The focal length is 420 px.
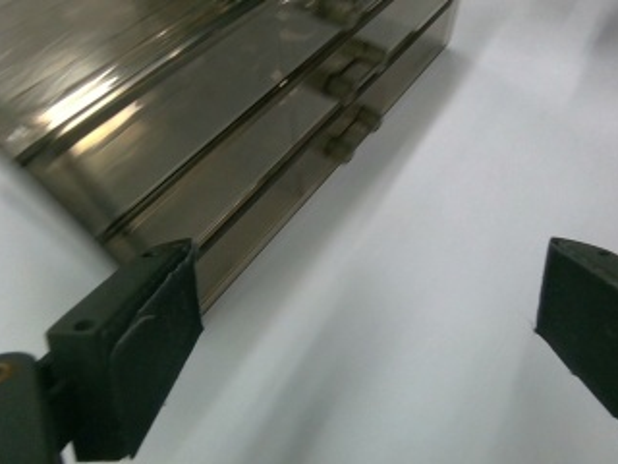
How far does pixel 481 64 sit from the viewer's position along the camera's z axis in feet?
0.830

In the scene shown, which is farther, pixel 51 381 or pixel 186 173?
pixel 186 173

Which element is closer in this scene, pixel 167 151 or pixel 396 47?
pixel 167 151

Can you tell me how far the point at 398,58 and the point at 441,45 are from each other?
0.061m

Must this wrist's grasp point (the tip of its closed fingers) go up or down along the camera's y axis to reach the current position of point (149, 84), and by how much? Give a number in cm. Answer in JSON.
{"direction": "up", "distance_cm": 4.4}

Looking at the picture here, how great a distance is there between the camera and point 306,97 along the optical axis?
6.38 inches

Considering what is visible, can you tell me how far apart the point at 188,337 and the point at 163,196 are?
0.051 meters

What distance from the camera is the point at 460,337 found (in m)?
0.169

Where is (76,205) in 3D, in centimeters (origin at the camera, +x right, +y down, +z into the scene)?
(-5.5, -0.6, 10.2)

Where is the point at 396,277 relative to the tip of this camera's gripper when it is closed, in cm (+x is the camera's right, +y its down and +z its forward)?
(2.4, 1.2, 7.0)

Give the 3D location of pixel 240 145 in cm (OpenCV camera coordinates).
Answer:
(-2.3, -2.9, 14.4)

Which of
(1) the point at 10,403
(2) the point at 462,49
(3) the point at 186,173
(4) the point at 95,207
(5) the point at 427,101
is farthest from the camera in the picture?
(2) the point at 462,49

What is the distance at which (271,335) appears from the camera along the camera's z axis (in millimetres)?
171

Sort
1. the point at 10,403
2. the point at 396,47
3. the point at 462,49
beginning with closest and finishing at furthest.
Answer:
the point at 10,403 < the point at 396,47 < the point at 462,49

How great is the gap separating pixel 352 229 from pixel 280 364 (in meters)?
0.069

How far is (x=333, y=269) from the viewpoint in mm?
185

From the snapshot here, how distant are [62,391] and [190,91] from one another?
0.082 meters

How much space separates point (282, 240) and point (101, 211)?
0.094m

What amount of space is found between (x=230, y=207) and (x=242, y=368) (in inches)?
2.46

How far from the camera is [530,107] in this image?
234 mm

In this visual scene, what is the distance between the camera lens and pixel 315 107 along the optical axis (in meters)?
0.171

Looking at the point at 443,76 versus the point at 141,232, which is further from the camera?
the point at 443,76

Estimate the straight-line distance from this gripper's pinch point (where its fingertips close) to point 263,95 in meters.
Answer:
0.067

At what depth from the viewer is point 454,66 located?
0.253 metres

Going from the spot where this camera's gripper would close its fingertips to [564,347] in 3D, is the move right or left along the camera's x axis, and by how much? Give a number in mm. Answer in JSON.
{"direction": "right", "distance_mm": 39}

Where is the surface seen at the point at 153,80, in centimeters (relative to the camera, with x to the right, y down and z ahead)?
(-3.9, -3.8, 10.6)

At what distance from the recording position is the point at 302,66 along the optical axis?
0.151 metres
